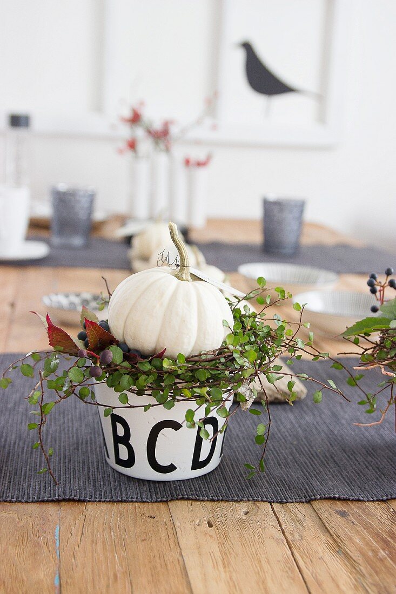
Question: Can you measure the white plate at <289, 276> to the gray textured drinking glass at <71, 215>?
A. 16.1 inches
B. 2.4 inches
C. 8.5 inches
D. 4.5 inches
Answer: A.

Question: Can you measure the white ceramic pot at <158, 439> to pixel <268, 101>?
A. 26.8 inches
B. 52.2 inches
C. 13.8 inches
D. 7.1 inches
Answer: B.

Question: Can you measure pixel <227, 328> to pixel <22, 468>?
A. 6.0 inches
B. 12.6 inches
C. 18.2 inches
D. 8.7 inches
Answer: D.

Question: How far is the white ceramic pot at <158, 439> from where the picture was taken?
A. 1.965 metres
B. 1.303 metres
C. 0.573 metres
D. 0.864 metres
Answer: D.

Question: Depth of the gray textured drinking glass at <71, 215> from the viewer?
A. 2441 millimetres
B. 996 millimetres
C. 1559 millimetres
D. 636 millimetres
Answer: C.

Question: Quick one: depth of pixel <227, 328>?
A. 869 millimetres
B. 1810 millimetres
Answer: A.

